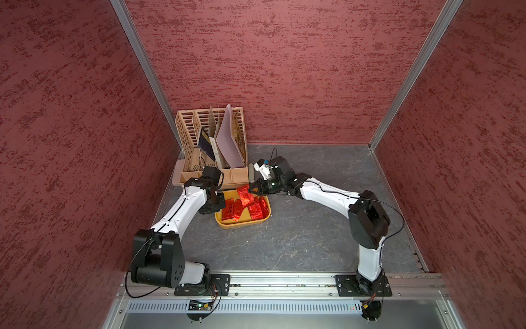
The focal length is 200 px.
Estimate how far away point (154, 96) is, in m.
0.972
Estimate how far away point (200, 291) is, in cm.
69.0
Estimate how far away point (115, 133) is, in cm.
72.3
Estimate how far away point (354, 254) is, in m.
0.834
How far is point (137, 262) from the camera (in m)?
0.426
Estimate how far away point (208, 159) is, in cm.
110.4
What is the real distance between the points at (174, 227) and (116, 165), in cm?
45.9
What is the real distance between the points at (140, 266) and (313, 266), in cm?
62.4
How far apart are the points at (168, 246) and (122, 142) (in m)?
0.547
